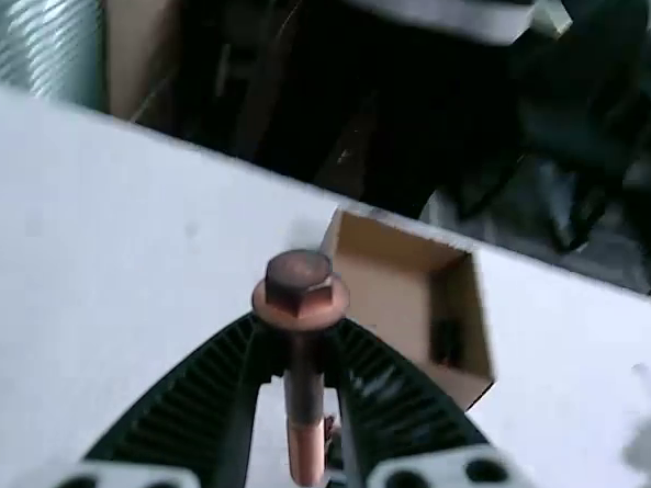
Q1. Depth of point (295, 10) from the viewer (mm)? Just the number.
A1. 986

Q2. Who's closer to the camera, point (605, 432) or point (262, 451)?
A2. point (262, 451)

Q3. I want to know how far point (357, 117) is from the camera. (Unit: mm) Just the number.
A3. 1010

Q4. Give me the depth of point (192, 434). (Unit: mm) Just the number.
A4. 86

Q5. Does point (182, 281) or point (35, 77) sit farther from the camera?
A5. point (35, 77)

